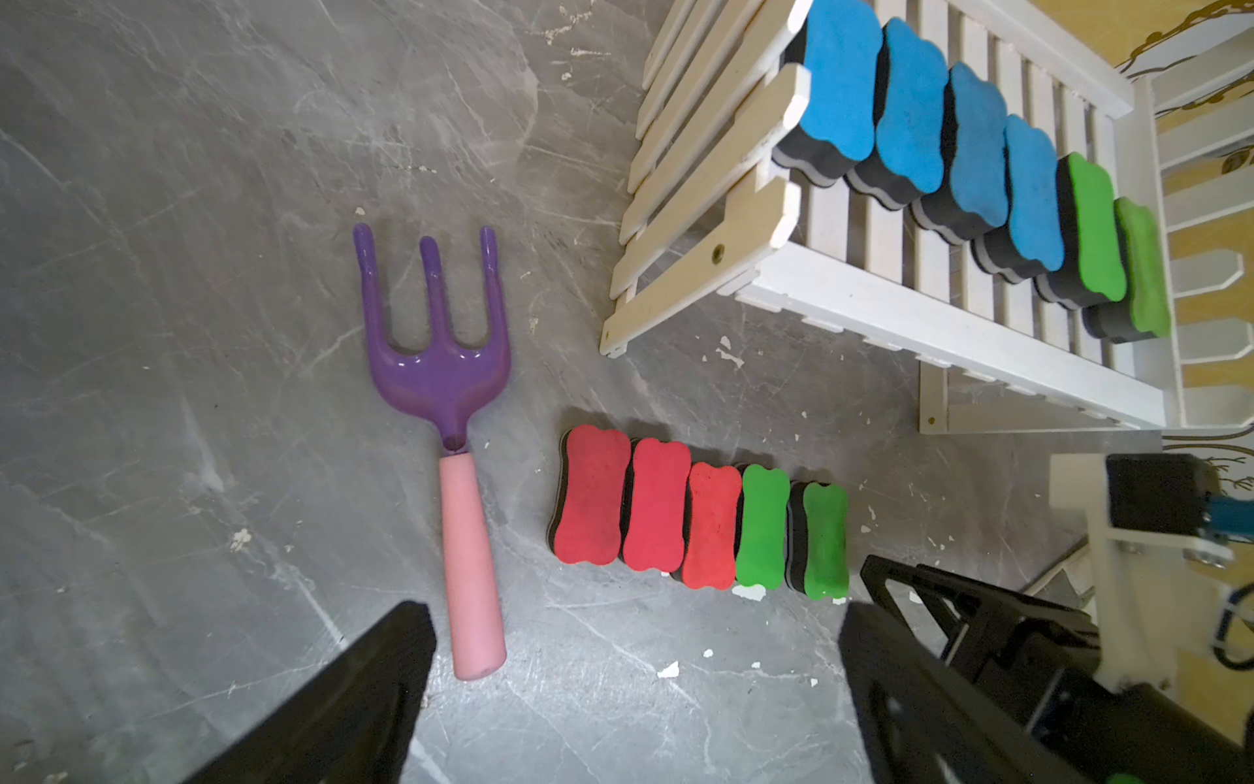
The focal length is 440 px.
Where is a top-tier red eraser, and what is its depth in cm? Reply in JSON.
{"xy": [585, 532], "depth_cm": 24.2}
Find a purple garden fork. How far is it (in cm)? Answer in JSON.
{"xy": [437, 385], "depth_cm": 23.5}
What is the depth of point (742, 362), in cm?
31.7
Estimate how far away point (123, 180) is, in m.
0.206
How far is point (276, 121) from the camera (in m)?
0.232
